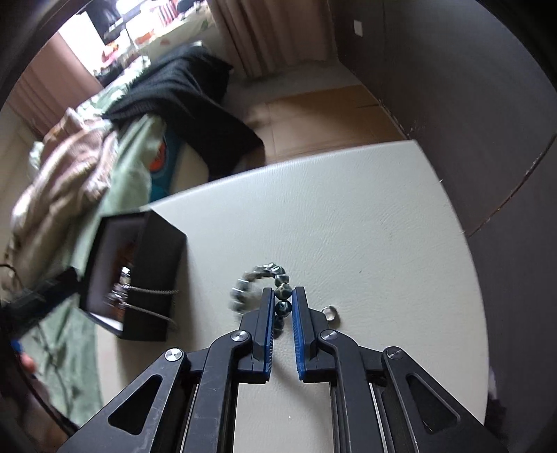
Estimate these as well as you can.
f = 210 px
**What's the spatial distance between the point at (127, 201) and the box located at (157, 275)?
1. 8.4 centimeters
2. 45.6 centimeters
3. 14.8 centimeters
4. 26.0 centimeters**
4

**What's the spatial distance between the table located at (313, 209) and the point at (146, 250)?
1. 15.0 centimeters
2. 23.7 centimeters**
1

**What's the spatial distance between the point at (327, 164) and the point at (269, 313)?
1. 8.1 centimeters
2. 15.9 centimeters**
2

**What's the spatial distance between the point at (308, 375) and the point at (368, 335)?
1. 9.1 centimeters
2. 17.9 centimeters**
1

**Depth estimate for the box located at (157, 275), please.
1. 31.1 centimeters
2. 57.2 centimeters
3. 16.9 centimeters**
3

**What's the extra depth of the point at (127, 201) beyond the point at (146, 250)?
1. 31.7 centimeters
2. 16.9 centimeters**
2

**Depth of the table located at (313, 209) from the viewer?
1. 29.3 centimeters
2. 18.6 centimeters
3. 46.1 centimeters**
2

